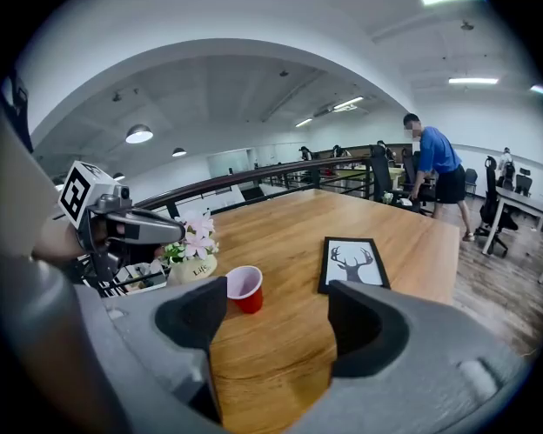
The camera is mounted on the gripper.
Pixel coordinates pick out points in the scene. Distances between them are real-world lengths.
Euclidean pixel (214, 317)–pixel (262, 127)	6.83 m.
the pale pot located at (186, 269) z-depth	0.29 m.
pixel (262, 127) vs pixel (385, 258) farther	Pixel (262, 127).
